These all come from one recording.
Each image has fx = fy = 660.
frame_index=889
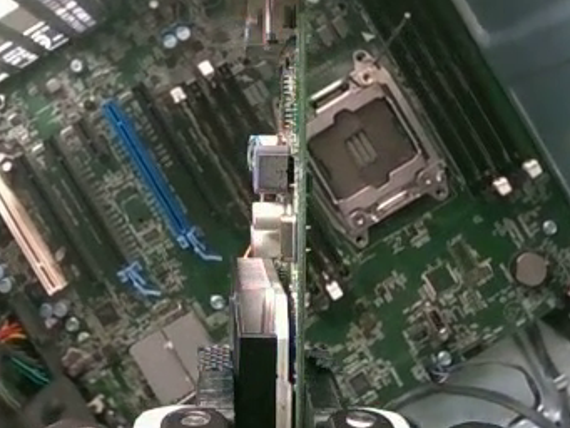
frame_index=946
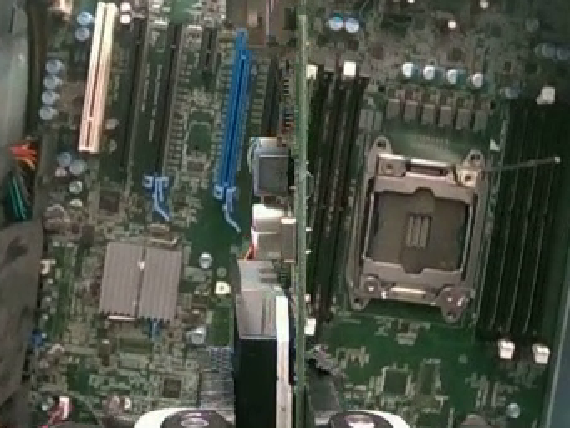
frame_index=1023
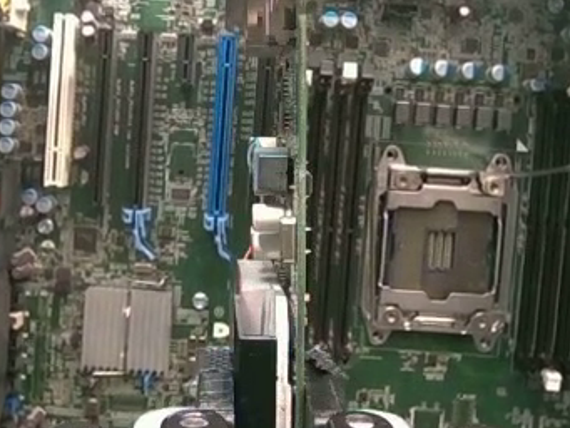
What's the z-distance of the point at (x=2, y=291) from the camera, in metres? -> 0.302 m
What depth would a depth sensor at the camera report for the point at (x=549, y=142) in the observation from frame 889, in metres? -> 0.388 m
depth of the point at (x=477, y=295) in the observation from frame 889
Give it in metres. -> 0.409 m
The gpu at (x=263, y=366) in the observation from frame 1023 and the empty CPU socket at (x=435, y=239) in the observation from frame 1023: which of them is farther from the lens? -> the empty CPU socket
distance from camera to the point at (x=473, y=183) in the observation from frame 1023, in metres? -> 0.344 m
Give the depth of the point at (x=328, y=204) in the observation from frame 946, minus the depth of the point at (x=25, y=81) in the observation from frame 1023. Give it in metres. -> 0.066 m
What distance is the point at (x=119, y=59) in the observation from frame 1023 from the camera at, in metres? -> 0.326 m
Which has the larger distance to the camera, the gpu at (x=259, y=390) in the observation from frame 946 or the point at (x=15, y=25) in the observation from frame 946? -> the point at (x=15, y=25) in the observation from frame 946
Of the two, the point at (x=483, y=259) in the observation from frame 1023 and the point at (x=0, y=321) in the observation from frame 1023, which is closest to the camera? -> the point at (x=0, y=321) in the observation from frame 1023
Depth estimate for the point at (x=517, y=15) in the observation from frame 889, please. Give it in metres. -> 0.340 m
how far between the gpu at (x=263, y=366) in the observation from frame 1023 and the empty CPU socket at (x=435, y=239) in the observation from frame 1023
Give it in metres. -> 0.236 m
